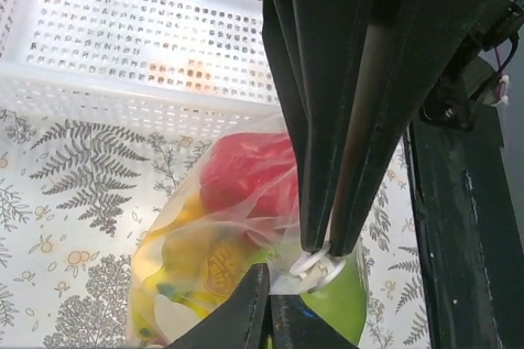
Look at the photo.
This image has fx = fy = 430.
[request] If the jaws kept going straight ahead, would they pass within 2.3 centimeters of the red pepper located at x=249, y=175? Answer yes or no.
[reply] no
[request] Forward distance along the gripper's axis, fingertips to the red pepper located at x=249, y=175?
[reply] ~10.3 centimeters
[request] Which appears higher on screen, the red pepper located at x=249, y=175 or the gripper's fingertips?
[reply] the red pepper located at x=249, y=175
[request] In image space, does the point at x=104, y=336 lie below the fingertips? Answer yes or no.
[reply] yes
